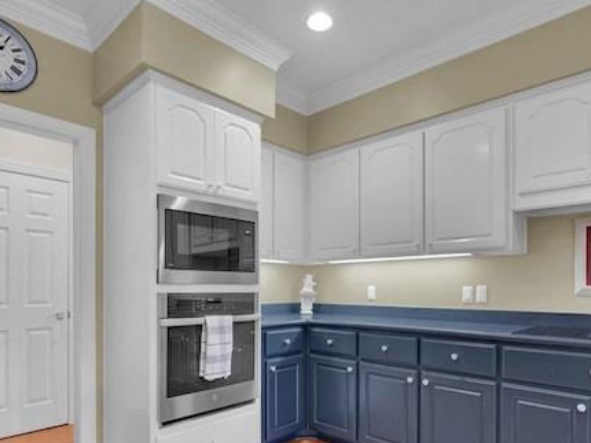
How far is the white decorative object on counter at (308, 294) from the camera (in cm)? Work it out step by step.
Edges: (308, 273), (308, 315)
Real size ≈ 36.3 cm
Size in the image = 315 - 273 = 42 px
Focal length ≈ 430 px
Distance = focal length · real size / size in the image = 430 · 36.3 / 42 = 371.6 cm
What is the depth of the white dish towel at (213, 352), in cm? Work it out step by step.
Edges: (218, 315), (214, 380)
Real size ≈ 38.6 cm
Size in the image = √((218 - 214)² + (380 - 315)²) = 65 px
Distance = focal length · real size / size in the image = 430 · 38.6 / 65 = 255.4 cm
